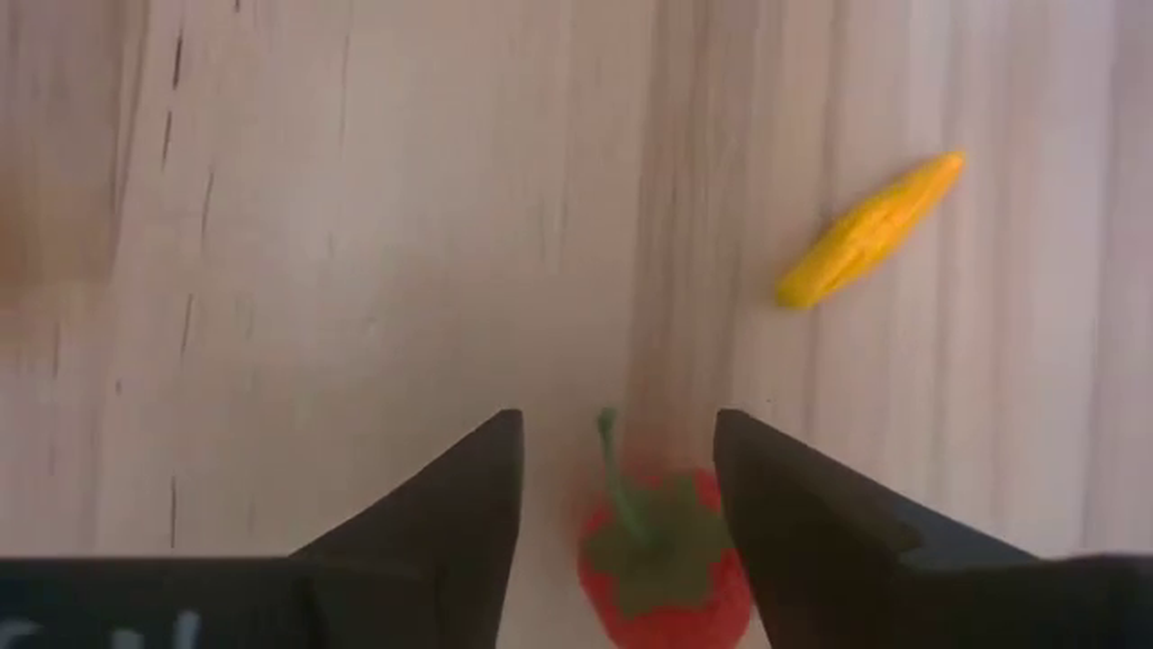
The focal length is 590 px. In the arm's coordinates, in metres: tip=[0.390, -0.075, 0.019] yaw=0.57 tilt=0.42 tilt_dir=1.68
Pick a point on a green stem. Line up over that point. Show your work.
Green stem: at (665, 548)
Going straight down, the gripper lands at: (589, 407)
Gap right in the image ~ 0.013 m
Gap up in the image ~ -0.028 m
Image right, in the arm's axes = (cos(yaw), sin(yaw)) = (cos(0.57), sin(0.57)) = (0.842, 0.540)
Image up, in the arm's axes = (-sin(yaw), cos(yaw)) = (-0.540, 0.842)
Move = gap right * image right + gap up * image up = 0.013 * (0.842, 0.540) + (-0.028) * (-0.540, 0.842) = (0.026, -0.017) m
New position = tip + move = (0.390, -0.075) + (0.026, -0.017) = (0.416, -0.092) m
Distance to move = sqrt(0.026**2 + (-0.017)**2) = 0.031 m
Already lined up (within 0.02 m)? 0.031 >= 0.02, so no
